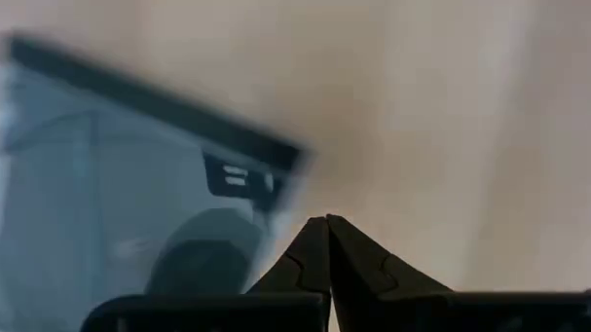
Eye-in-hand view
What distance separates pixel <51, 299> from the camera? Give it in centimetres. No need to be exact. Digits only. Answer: 14
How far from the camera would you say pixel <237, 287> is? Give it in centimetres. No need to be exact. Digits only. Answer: 14
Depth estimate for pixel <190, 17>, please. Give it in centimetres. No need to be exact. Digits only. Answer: 11
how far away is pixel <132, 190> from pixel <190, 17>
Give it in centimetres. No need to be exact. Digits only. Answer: 7
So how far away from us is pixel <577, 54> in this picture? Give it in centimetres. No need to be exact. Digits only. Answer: 11
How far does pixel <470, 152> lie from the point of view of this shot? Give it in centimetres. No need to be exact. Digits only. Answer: 12
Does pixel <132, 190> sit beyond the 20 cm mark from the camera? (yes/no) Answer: no
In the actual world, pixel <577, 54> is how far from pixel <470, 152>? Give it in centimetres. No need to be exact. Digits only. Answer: 5
